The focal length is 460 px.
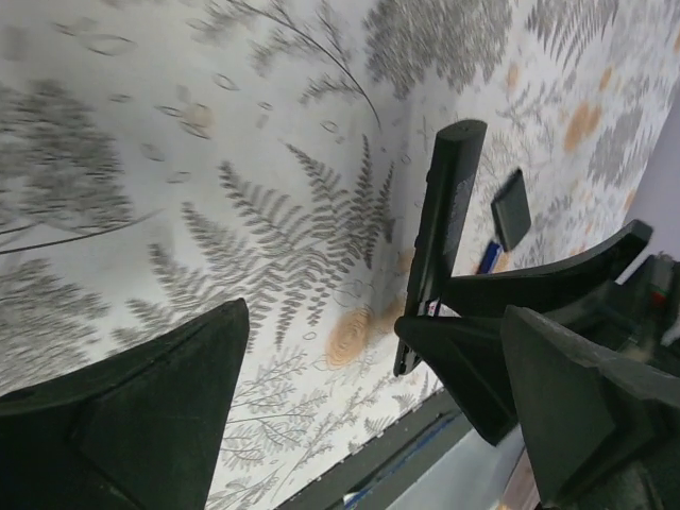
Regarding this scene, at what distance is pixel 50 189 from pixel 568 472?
0.15m

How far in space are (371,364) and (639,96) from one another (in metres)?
0.45

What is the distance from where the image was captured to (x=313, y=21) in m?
0.17

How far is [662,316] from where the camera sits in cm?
16.1

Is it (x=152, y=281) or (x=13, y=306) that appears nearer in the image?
(x=13, y=306)

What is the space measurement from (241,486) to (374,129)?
20.3 centimetres

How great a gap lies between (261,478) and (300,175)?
0.18 metres

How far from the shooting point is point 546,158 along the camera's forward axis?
0.37m

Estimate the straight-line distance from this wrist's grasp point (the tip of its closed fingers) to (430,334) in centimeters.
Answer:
9.3

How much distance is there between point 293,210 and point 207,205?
4.1cm

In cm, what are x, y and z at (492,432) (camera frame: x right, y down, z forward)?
(7.5, 8.8, 21.8)

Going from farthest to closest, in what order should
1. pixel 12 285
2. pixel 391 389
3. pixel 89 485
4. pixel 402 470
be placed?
pixel 402 470 > pixel 391 389 > pixel 12 285 > pixel 89 485

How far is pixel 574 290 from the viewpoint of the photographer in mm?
221

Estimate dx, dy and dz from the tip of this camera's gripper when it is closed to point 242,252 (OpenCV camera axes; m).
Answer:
(-0.050, -0.021, 0.041)

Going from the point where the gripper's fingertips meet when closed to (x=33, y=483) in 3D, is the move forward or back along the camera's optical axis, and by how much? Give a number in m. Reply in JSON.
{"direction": "back", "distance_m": 0.085}

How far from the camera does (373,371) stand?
30.9cm

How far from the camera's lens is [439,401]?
16.52 inches

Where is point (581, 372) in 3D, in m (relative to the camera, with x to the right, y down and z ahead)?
(0.048, 0.024, 0.087)

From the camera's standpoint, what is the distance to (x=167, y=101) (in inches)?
5.72

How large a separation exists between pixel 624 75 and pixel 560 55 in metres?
0.17

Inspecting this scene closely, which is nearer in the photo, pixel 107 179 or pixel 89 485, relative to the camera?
pixel 89 485

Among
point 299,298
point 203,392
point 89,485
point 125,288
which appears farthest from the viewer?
point 299,298

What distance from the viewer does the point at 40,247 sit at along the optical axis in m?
0.14

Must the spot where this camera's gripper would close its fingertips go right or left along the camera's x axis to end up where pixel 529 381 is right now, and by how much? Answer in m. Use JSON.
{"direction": "right", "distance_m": 0.039}

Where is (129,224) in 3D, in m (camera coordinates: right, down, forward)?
(-0.067, -0.010, 0.153)

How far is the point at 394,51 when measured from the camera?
0.664ft

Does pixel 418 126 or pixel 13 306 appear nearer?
pixel 13 306
